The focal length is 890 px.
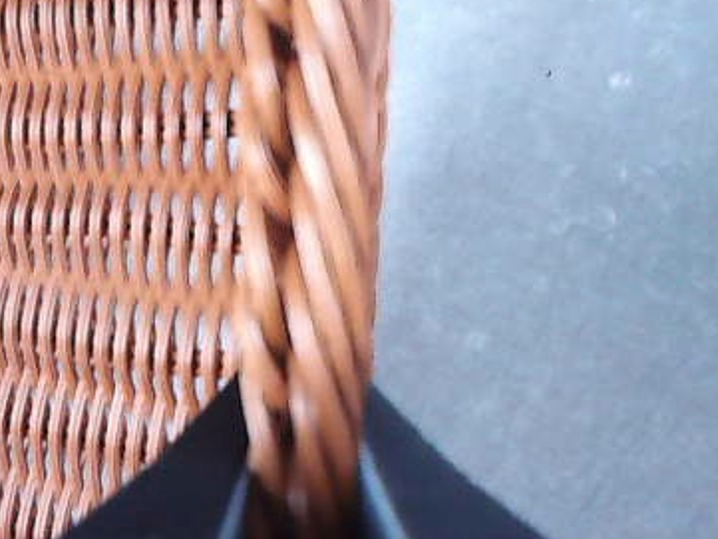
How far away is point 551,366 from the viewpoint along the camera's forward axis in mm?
468

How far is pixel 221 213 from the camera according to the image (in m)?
0.17

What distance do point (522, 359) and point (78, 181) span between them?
0.33 meters

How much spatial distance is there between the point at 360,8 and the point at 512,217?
41.6 centimetres

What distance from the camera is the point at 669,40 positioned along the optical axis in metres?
0.54

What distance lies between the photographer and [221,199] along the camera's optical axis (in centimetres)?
16.9

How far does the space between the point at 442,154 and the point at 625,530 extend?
0.22 meters

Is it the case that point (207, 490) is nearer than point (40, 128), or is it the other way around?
point (207, 490)

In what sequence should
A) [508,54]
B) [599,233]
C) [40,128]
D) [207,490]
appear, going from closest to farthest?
1. [207,490]
2. [40,128]
3. [599,233]
4. [508,54]

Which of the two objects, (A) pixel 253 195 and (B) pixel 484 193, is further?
(B) pixel 484 193

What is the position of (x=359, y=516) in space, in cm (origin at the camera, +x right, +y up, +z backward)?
(0.0, -2.7, -10.2)

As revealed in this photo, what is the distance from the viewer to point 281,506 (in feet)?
0.32

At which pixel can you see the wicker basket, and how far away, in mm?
(305,130), 93 mm

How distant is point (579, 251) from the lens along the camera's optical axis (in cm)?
49.0

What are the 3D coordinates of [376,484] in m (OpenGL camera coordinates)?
(0.002, -0.022, -0.096)

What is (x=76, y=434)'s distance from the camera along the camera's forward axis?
0.18 m

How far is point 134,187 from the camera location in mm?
177
